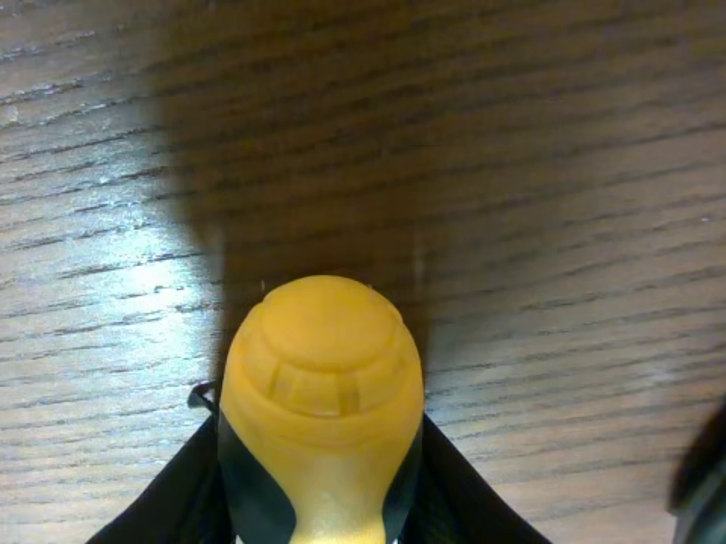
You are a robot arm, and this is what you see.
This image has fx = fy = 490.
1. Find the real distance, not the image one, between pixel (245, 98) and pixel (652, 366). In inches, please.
3in.
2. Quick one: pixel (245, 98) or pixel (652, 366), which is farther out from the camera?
Pixel (652, 366).
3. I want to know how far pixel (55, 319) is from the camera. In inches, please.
3in.
